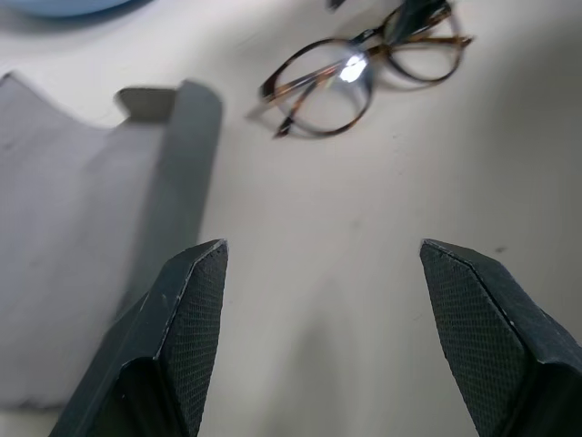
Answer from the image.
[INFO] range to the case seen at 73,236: 177 millimeters
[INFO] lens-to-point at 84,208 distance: 185 millimeters
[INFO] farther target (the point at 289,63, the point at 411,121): the point at 289,63
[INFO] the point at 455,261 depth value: 82 millimeters
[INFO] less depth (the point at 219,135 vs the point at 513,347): the point at 513,347
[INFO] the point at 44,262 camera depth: 172 millimeters
